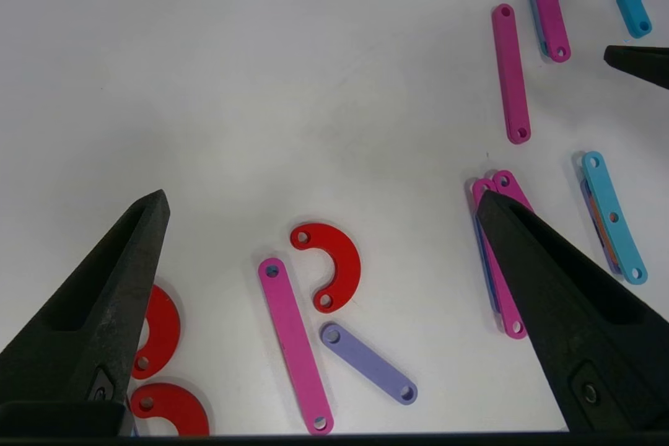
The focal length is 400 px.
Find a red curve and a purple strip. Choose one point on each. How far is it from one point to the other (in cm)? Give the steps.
Red curve: at (336, 262), depth ≈ 30.3 cm
Purple strip: at (367, 362), depth ≈ 29.7 cm
Gap across the image ≈ 7.7 cm
Depth gap = 30.3 - 29.7 = 0.6 cm
Total distance = √(gap across the image² + depth gap²) = √(7.7² + 0.6²) = 7.7 cm
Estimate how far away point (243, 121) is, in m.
0.312
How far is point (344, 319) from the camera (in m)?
0.304
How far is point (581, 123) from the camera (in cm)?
35.9
